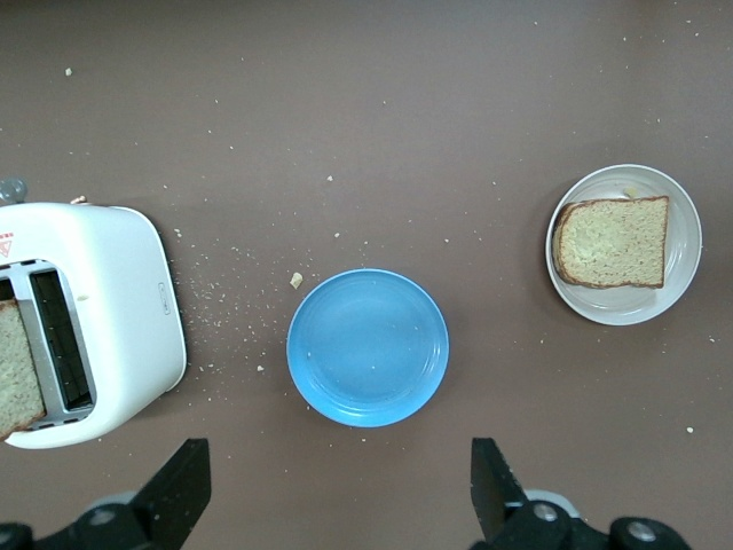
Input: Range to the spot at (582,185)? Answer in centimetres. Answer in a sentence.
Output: The depth is 54.5 centimetres.
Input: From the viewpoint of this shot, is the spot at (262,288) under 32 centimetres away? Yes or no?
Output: No.
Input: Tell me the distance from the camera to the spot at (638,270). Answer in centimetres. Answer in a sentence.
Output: It's about 54.6 centimetres away.
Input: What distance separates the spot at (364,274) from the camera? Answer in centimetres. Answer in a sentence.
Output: I'd say 54.0 centimetres.
